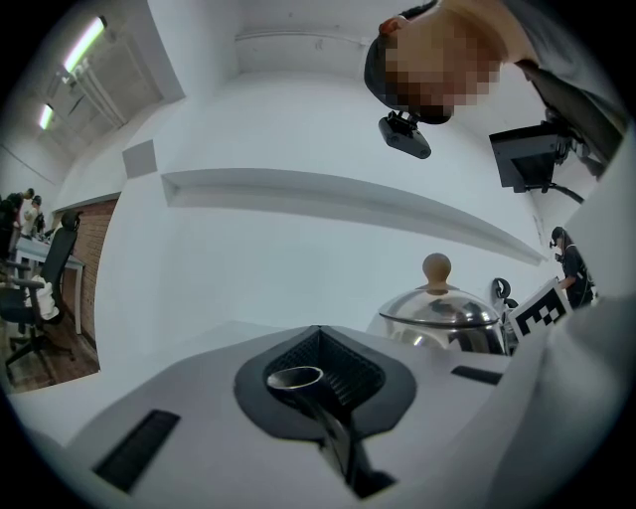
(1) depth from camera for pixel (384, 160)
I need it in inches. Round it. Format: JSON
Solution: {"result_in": 28}
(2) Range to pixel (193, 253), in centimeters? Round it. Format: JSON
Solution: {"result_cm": 67}
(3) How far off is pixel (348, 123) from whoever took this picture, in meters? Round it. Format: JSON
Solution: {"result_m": 0.75}
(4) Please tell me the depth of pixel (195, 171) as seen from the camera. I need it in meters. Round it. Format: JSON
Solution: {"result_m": 0.61}
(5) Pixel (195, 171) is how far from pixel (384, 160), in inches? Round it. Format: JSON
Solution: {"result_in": 40}
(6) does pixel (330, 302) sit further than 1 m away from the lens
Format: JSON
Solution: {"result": false}
